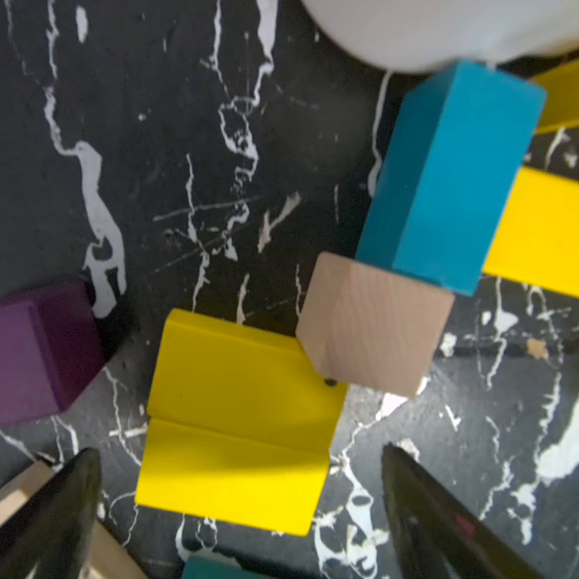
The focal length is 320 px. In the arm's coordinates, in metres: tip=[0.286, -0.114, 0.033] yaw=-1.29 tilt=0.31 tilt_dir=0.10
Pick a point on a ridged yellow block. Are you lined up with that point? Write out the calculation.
Ridged yellow block: pixel (237, 426)
Spot straight below the gripper: (242, 446)
Error right in the image: about -0.001 m
Error up in the image: about 0.006 m
Image right, in the arm's axes = (cos(yaw), sin(yaw)) = (cos(-1.29), sin(-1.29)) = (0.277, -0.961)
Image up, in the arm's axes = (-sin(yaw), cos(yaw)) = (0.961, 0.277)
Move = error right * image right + error up * image up = -0.001 * (0.277, -0.961) + 0.006 * (0.961, 0.277) = (0.005, 0.003) m
Goal = tip + move = (0.286, -0.114) + (0.005, 0.003) = (0.291, -0.111) m
Length of the move = sqrt(0.005^2 + 0.003^2) = 0.006 m
Lined up (within 0.02 m)? 0.006 < 0.02, so yes
